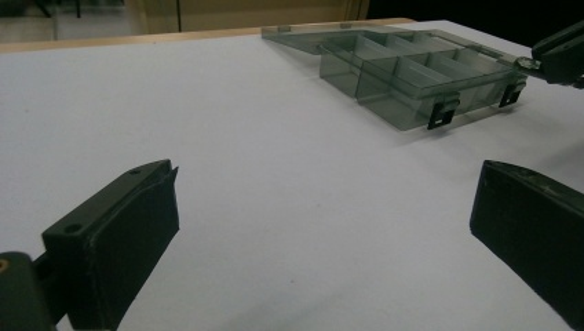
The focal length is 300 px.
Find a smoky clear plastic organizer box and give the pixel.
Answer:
[415, 72]

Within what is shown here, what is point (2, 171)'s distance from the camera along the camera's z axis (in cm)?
17.9

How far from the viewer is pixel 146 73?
29.9 cm

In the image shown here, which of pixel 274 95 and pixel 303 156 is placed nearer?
pixel 303 156

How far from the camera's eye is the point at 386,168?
0.718ft

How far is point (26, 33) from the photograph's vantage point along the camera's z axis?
7.148 feet

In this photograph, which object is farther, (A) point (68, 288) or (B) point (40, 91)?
(B) point (40, 91)

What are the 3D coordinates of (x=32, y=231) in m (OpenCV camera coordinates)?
(-0.131, 0.033, 0.149)

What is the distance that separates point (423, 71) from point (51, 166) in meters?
0.30

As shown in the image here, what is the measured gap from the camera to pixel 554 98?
35.8 centimetres

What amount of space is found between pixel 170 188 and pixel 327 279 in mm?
92

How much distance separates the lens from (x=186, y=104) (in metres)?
0.26

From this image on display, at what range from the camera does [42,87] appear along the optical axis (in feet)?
0.84

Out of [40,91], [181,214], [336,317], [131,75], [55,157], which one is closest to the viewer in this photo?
[336,317]

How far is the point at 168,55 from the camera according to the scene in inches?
13.44

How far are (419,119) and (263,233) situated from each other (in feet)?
0.56

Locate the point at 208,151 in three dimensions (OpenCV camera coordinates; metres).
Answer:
(-0.060, -0.010, 0.214)

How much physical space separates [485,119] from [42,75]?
1.400 feet
